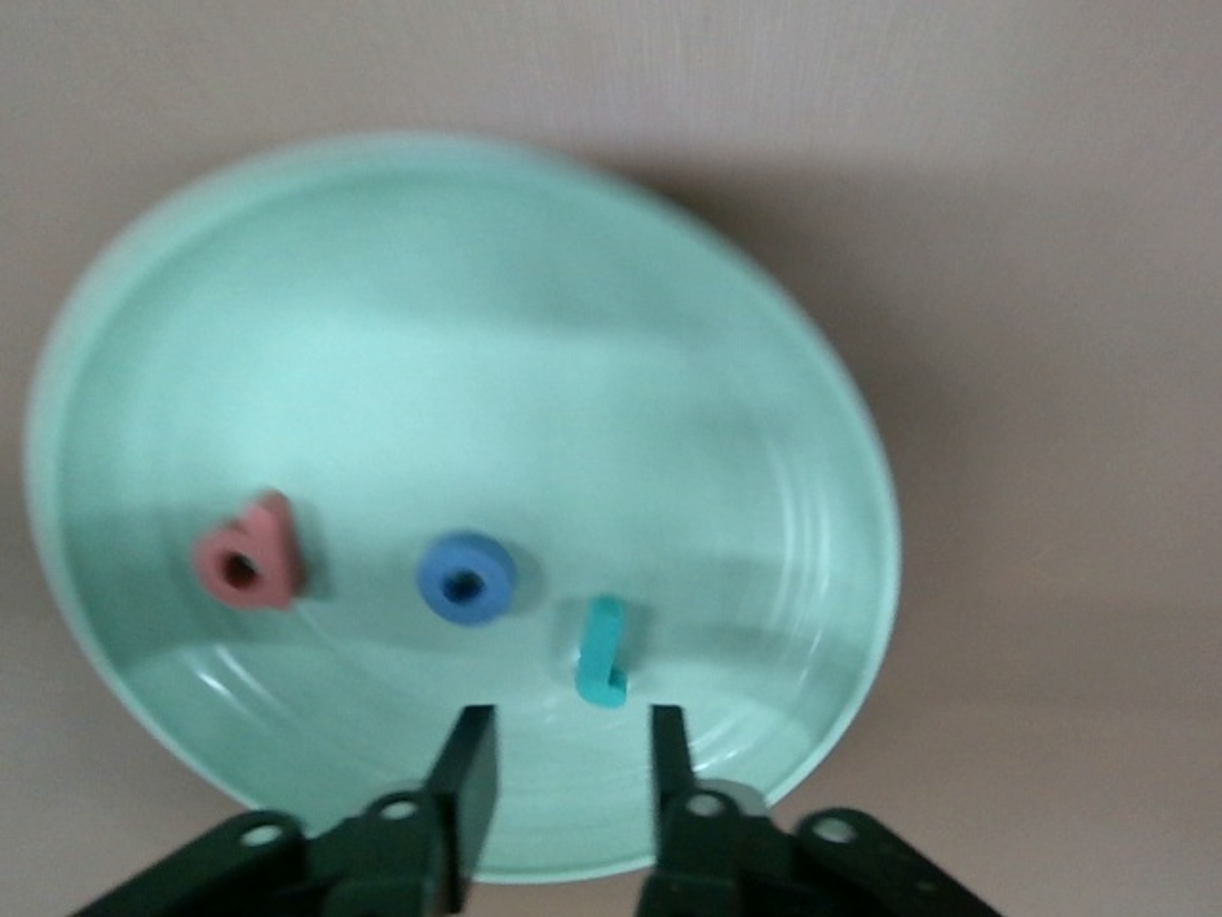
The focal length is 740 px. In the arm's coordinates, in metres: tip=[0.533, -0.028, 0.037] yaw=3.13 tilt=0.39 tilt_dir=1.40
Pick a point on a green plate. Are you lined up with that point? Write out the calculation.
Green plate: pixel (631, 327)
Spot straight below the gripper: (586, 632)
Gap right in the image ≈ 0.012 m
Gap up in the image ≈ 0.082 m
Image right, in the arm's axes = (cos(yaw), sin(yaw)) = (cos(3.13), sin(3.13)) = (-1.000, 0.012)
Image up, in the arm's axes = (-sin(yaw), cos(yaw)) = (-0.012, -1.000)
Move = gap right × image right + gap up × image up = 0.012 × (-1.000, 0.012) + 0.082 × (-0.012, -1.000) = (-0.013, -0.082) m
Goal = tip + move = (0.533, -0.028) + (-0.013, -0.082) = (0.520, -0.110) m
Distance to move = √((-0.013)² + (-0.082)²) = 0.083 m
Lined up (within 0.02 m)? 0.083 ≥ 0.02, so no
